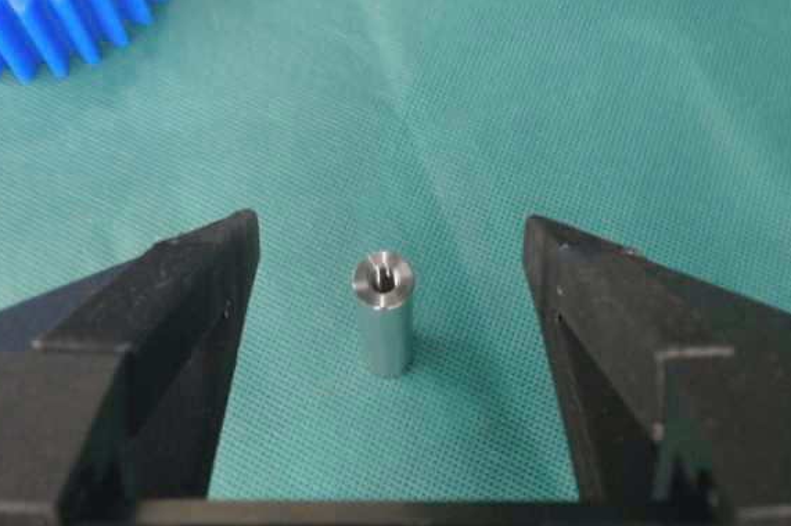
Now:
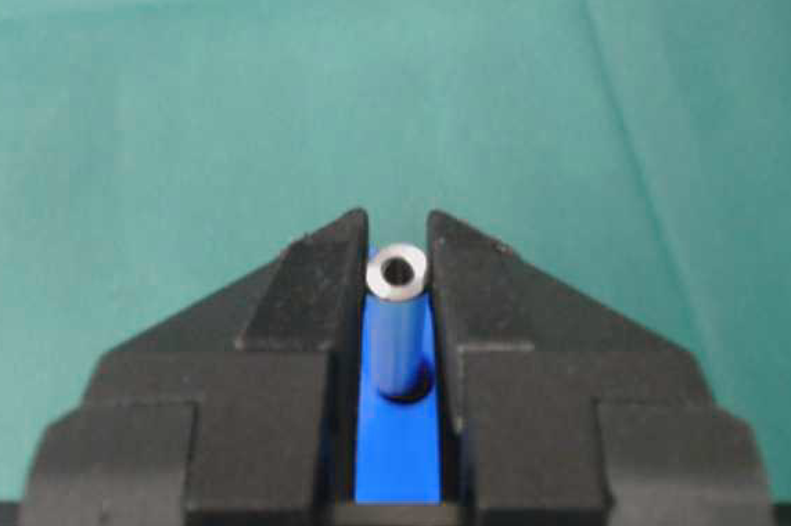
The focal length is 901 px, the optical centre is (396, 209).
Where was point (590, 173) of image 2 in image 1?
out of view
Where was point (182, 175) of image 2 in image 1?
out of view
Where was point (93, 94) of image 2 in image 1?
out of view
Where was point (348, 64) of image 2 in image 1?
out of view
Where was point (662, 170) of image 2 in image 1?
out of view
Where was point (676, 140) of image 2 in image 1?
out of view
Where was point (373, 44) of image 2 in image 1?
out of view
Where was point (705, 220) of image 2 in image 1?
out of view
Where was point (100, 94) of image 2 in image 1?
out of view
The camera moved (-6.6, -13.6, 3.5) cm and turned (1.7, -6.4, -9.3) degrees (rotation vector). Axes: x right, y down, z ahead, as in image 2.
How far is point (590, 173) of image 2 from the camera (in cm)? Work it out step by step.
Match in image 1: out of view, so can't triangulate
Estimated depth ≈ 28.0 cm
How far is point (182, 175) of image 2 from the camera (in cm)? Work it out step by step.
Match in image 1: out of view, so can't triangulate
Estimated depth ≈ 28.5 cm
